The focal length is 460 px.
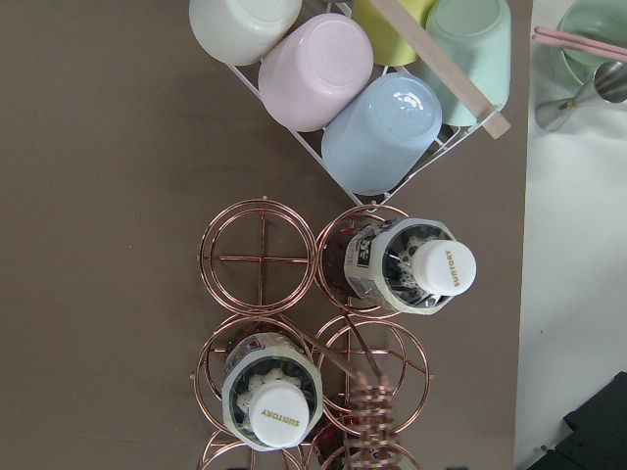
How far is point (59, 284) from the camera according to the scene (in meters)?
0.414

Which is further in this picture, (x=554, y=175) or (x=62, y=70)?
(x=554, y=175)

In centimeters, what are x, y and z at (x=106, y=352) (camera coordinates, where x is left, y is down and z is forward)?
(19.2, 10.5, 42.0)

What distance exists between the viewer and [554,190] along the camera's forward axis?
589 mm

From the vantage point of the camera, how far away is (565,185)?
0.594 m

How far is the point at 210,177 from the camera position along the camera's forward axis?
0.436 m

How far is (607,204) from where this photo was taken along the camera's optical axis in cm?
60.6

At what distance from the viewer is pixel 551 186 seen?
1.929 ft

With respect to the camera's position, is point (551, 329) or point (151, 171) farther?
point (551, 329)

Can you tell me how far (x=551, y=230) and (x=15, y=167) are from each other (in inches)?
23.85

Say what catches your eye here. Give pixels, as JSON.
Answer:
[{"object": "empty basket ring", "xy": [259, 258]}]

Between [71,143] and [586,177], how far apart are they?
2.002ft

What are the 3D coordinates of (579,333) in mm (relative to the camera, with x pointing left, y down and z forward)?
(-342, 123, 585)

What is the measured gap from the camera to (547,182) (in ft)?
1.923

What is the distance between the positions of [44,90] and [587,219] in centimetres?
64.4

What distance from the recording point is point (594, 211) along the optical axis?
603 millimetres

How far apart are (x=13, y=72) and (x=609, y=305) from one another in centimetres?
72.7

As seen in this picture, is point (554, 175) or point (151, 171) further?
point (554, 175)
